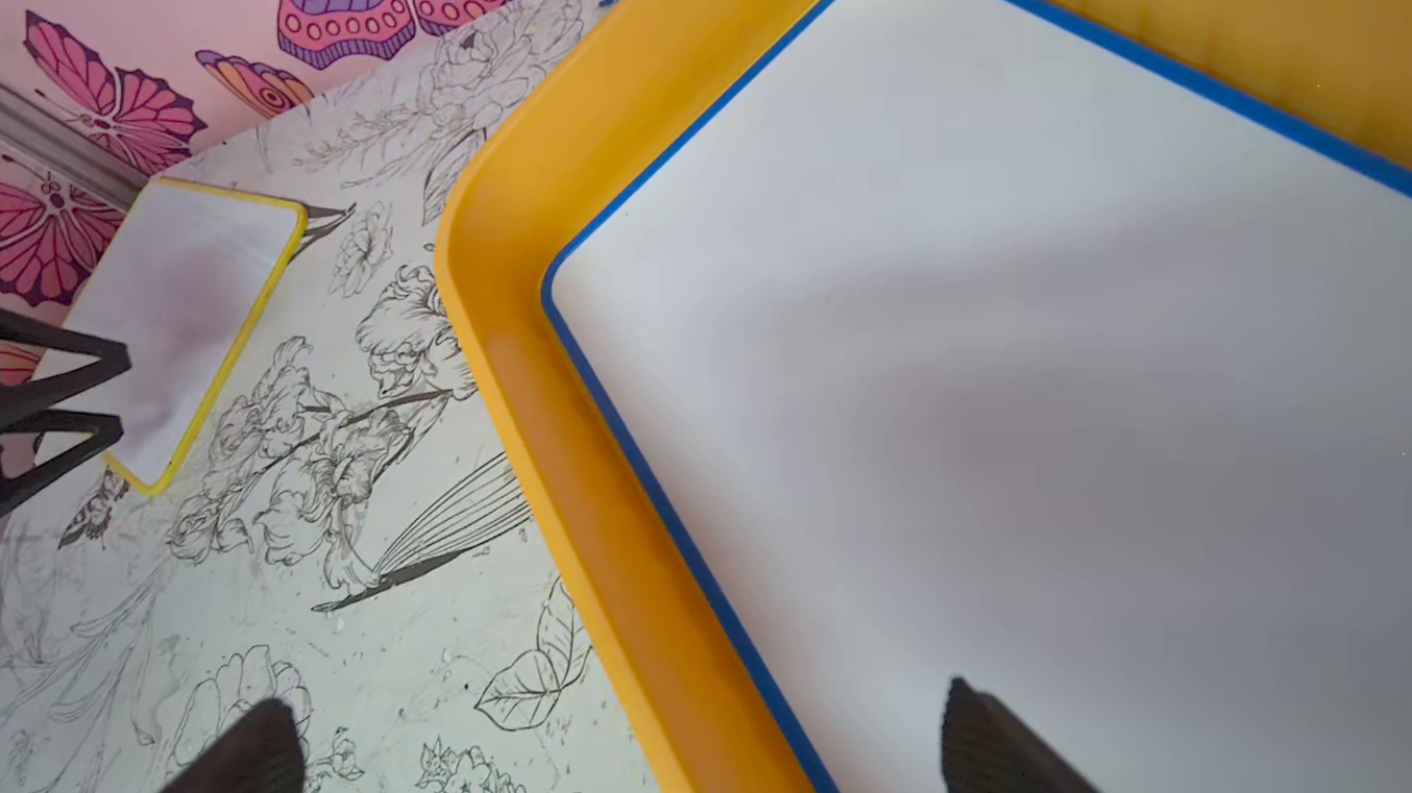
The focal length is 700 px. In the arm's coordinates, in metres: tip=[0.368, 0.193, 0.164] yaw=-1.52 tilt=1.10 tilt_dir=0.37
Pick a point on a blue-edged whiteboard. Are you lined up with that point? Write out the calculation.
Blue-edged whiteboard: pixel (1151, 431)
Spot straight below the gripper: (873, 772)
Offset right in the picture ≈ 0.088 m
Offset up in the picture ≈ 0.075 m
Picture right, in the arm's axes = (cos(yaw), sin(yaw)) = (cos(-1.52), sin(-1.52)) = (0.051, -0.999)
Picture up, in the arm's axes = (-sin(yaw), cos(yaw)) = (0.999, 0.051)
Move = offset right × picture right + offset up × picture up = 0.088 × (0.051, -0.999) + 0.075 × (0.999, 0.051) = (0.079, -0.084) m
Goal = tip + move = (0.368, 0.193) + (0.079, -0.084) = (0.447, 0.109) m
Length of the move = √(0.079² + (-0.084)²) = 0.115 m
Lined up (within 0.02 m)? 0.115 ≥ 0.02, so no
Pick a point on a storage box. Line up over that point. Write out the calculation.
Storage box: pixel (557, 431)
Spot straight below the gripper: (873, 772)
Offset right in the picture ≈ -0.085 m
Offset up in the picture ≈ 0.098 m
Picture right, in the arm's axes = (cos(yaw), sin(yaw)) = (cos(-1.52), sin(-1.52)) = (0.051, -0.999)
Picture up, in the arm's axes = (-sin(yaw), cos(yaw)) = (0.999, 0.051)
Move = offset right × picture right + offset up × picture up = -0.085 × (0.051, -0.999) + 0.098 × (0.999, 0.051) = (0.094, 0.090) m
Goal = tip + move = (0.368, 0.193) + (0.094, 0.090) = (0.462, 0.283) m
Length of the move = √(0.094² + 0.090²) = 0.130 m
Lined up to begin with (within 0.02 m)? 0.130 ≥ 0.02, so no
